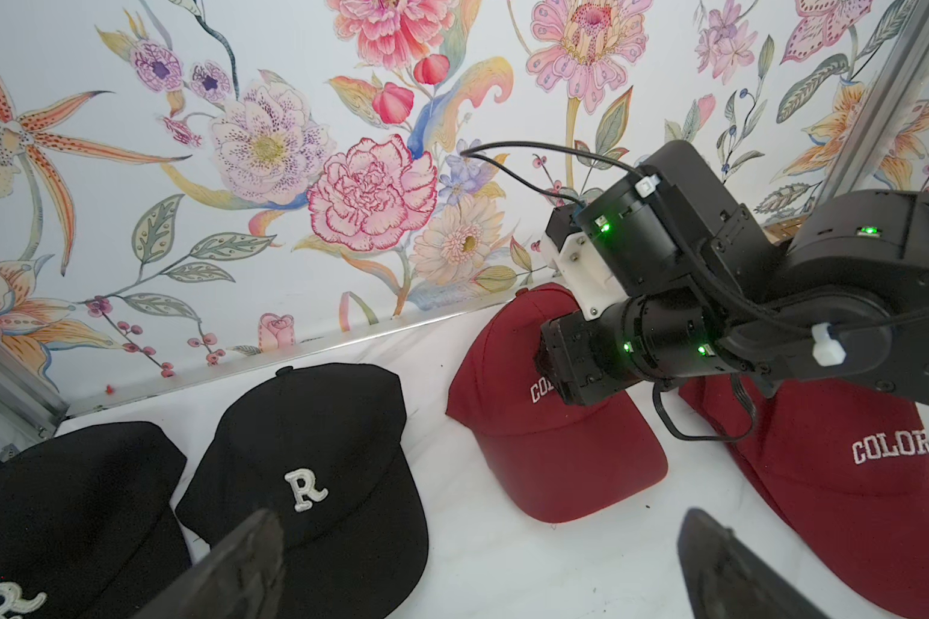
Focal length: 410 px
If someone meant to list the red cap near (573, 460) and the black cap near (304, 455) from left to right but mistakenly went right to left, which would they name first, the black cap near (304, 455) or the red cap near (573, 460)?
The red cap
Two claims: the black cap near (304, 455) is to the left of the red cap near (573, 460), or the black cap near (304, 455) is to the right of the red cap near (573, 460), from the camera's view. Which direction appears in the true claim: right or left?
Left
